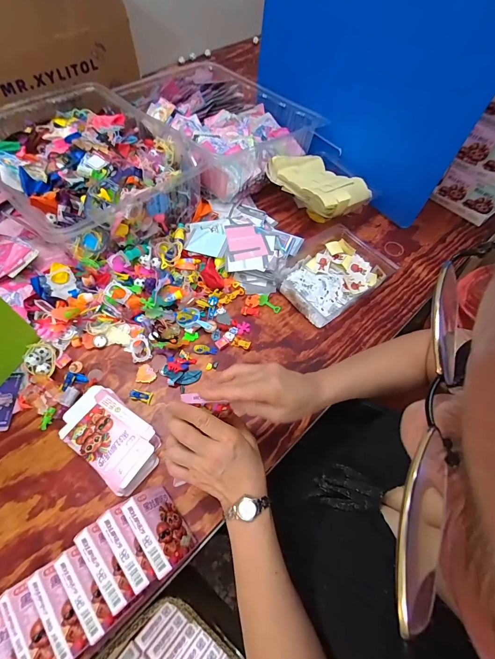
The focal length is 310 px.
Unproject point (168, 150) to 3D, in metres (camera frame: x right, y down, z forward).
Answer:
(-0.167, -0.378, 0.661)

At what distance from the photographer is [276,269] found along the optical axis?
615 millimetres

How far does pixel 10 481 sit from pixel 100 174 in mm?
538

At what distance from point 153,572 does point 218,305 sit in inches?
16.17

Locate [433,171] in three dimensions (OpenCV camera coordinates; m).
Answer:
(0.387, -0.329, 0.654)

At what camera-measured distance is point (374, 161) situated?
2.173ft

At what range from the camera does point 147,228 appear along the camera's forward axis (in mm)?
641

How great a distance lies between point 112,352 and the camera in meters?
0.55

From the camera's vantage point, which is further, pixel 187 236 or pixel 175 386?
pixel 187 236

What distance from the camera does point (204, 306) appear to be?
0.60 meters

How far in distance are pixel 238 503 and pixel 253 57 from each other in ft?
5.53

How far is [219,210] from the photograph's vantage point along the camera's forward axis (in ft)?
2.43

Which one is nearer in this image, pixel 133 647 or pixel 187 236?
pixel 133 647

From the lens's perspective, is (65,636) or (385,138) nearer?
(65,636)

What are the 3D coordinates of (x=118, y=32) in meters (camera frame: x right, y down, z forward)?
(-0.333, -0.767, 0.809)

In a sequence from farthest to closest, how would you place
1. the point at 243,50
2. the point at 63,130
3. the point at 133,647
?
1. the point at 243,50
2. the point at 63,130
3. the point at 133,647

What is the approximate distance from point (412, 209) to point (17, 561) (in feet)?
3.13

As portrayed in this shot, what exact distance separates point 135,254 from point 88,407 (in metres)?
0.31

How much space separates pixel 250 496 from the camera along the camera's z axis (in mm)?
348

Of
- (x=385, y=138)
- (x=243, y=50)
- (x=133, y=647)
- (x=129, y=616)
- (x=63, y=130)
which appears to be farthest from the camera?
(x=243, y=50)

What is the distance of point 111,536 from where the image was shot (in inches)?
14.37

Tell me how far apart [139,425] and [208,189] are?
0.55 meters

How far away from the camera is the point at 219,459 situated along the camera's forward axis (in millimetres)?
349
